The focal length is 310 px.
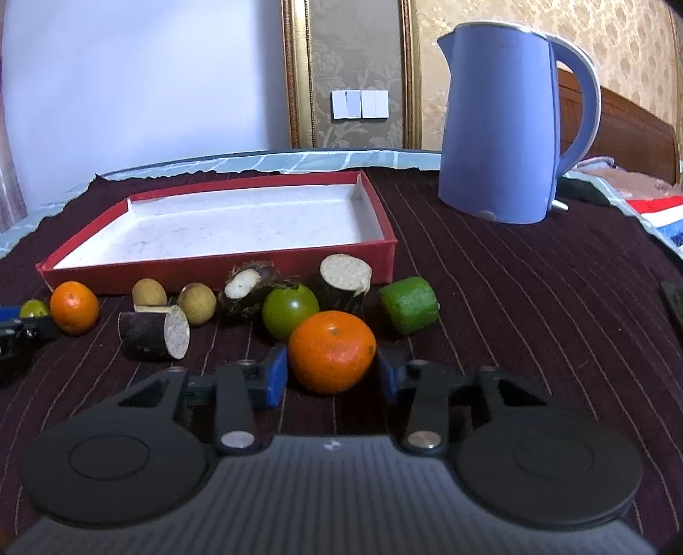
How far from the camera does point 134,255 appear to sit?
280 millimetres

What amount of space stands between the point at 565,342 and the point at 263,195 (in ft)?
1.106

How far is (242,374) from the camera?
0.090m

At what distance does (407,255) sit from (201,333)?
168 mm

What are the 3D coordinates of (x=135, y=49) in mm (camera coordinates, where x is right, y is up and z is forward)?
(-668, 754, 735)

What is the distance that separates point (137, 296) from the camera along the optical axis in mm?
190

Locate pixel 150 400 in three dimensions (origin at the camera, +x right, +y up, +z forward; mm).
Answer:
(-51, -37, 74)

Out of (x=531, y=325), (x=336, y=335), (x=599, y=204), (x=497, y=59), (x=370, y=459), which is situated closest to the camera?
(x=370, y=459)

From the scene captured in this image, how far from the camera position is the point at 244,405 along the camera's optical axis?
71 millimetres

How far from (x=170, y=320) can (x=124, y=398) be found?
0.103m

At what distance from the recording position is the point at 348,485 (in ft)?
0.148

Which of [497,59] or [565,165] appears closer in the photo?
[497,59]

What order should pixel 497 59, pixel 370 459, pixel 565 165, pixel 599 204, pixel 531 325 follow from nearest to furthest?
pixel 370 459
pixel 531 325
pixel 497 59
pixel 565 165
pixel 599 204

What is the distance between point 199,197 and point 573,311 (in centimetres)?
40.2

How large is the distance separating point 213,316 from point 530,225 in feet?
1.073

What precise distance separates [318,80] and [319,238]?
0.741m

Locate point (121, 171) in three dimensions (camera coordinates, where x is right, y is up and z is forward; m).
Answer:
(-0.635, 0.298, 0.776)

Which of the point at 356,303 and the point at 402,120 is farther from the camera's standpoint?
the point at 402,120

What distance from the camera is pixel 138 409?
60 millimetres

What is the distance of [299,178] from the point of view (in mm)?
360

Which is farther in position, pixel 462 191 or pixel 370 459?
pixel 462 191

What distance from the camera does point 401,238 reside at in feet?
0.924

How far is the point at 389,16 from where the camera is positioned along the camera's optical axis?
0.721m
